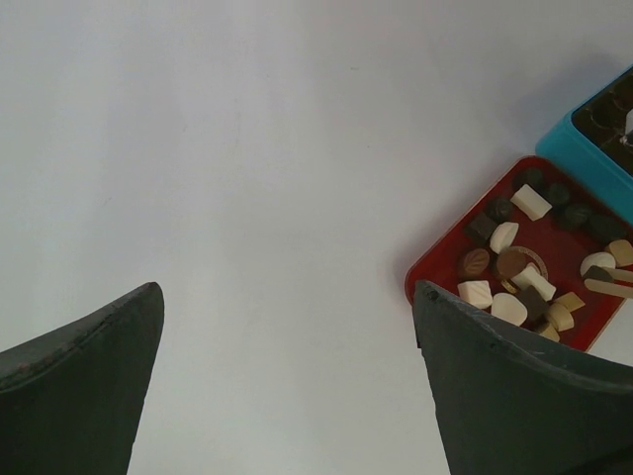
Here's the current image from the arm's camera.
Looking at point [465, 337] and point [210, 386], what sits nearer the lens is point [465, 337].
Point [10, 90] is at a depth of 0.463 m.
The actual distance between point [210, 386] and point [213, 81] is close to 0.341 m.
